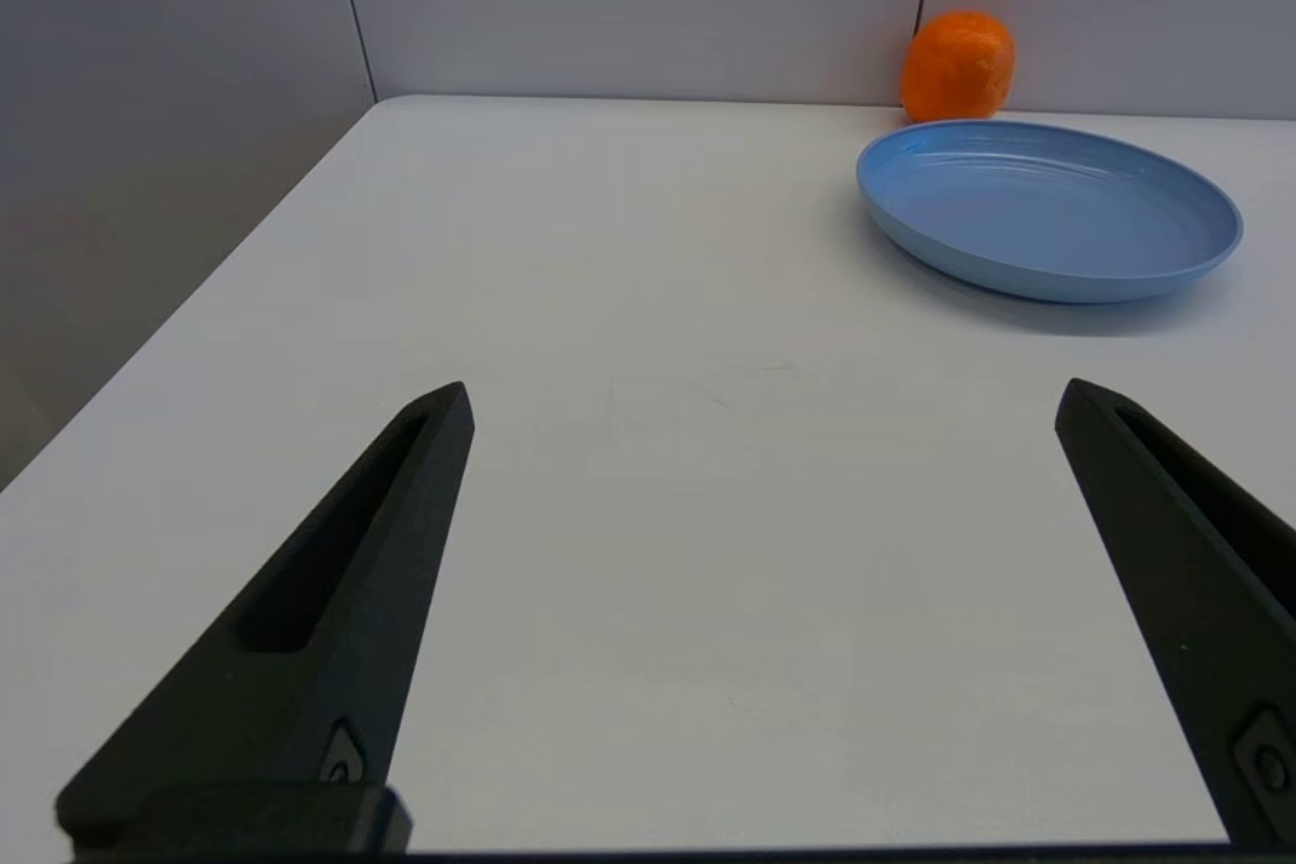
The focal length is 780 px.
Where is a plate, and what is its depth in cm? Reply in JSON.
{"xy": [1051, 213], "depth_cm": 44.8}
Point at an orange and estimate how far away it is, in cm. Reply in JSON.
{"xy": [961, 59], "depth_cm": 50.5}
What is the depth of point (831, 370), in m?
0.335
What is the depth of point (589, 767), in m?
0.202
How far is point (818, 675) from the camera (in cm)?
22.4
